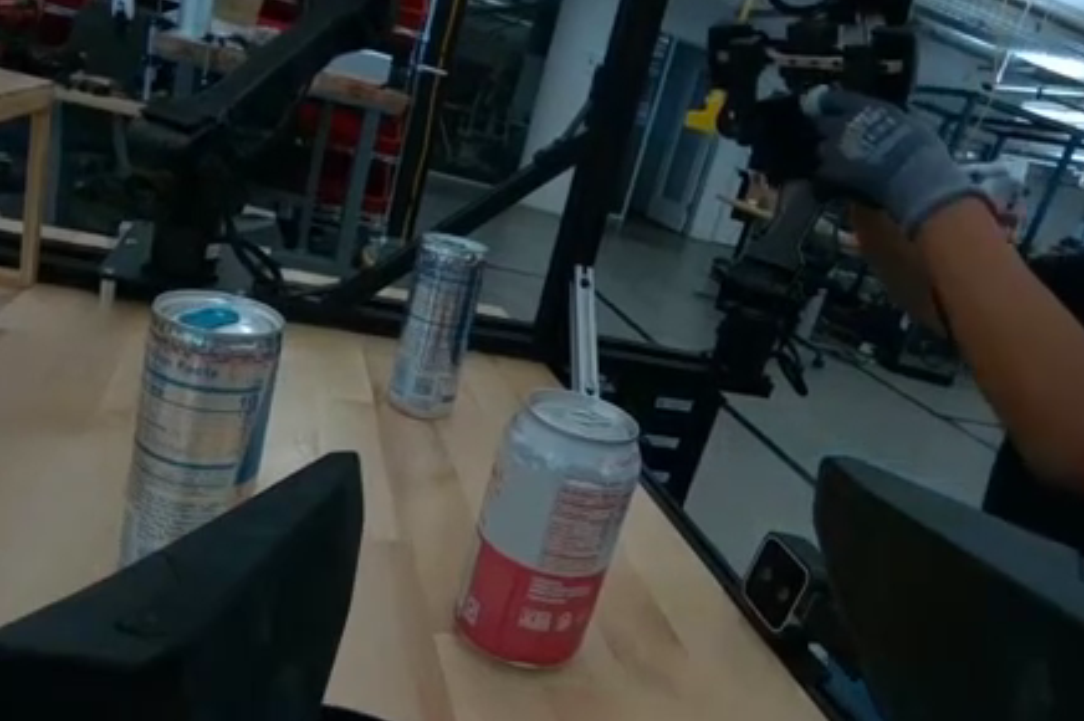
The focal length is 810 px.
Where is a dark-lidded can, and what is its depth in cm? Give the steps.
Position in the image: (448, 274)
Edges: (417, 417), (457, 237)
Apparent span = √((457 − 417)² + (417 − 237)²) = 184 px
Actual span ≈ 14.2 cm
Depth = focal length × actual span ÷ apparent span = 810 × 14.2 ÷ 184 = 62.5 cm
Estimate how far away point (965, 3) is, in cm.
457.8
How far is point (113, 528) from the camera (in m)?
0.401
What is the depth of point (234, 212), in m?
0.729
